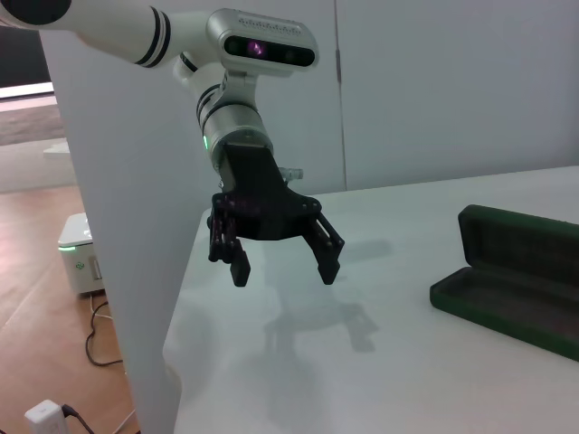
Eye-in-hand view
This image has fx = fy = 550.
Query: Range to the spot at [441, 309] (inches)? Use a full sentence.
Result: Measured from the camera, the spot at [441, 309] is 19.5 in away.
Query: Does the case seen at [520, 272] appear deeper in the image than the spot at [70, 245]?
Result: No
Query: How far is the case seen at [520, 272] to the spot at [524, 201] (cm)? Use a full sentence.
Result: The distance of the case seen at [520, 272] from the spot at [524, 201] is about 25.1 cm.
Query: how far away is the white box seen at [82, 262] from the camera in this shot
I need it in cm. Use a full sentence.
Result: Seen from the camera, the white box seen at [82, 262] lies at a depth of 211.0 cm.
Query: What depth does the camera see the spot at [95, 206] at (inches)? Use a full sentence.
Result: The distance between the lens and the spot at [95, 206] is 31.7 in.
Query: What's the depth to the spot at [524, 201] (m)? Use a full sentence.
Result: The range from the camera to the spot at [524, 201] is 0.730 m.
